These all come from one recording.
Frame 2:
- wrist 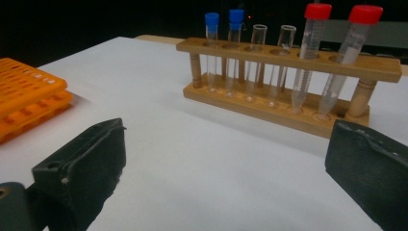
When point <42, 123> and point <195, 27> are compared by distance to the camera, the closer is point <42, 123>.
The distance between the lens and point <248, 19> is 199.2 centimetres.
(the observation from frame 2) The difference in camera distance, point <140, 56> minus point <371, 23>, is 33.4 centimetres.
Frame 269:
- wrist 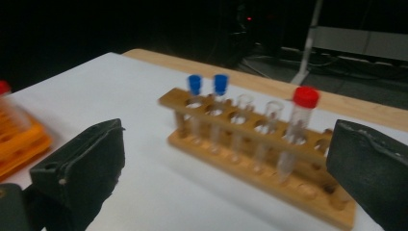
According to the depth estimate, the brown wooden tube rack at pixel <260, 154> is 24.1 centimetres from the camera.
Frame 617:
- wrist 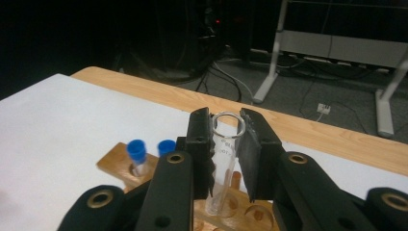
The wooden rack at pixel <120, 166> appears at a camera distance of 21.0 centimetres.
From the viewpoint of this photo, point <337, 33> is 153.8 centimetres away.
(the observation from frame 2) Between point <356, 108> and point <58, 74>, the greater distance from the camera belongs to point <58, 74>.
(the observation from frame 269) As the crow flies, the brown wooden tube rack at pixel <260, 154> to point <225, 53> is 153.4 centimetres.
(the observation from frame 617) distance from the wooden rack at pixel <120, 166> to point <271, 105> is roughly 135.0 centimetres
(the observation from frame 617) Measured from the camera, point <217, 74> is 181.2 centimetres away.
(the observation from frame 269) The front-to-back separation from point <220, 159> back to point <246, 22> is 168.2 centimetres.
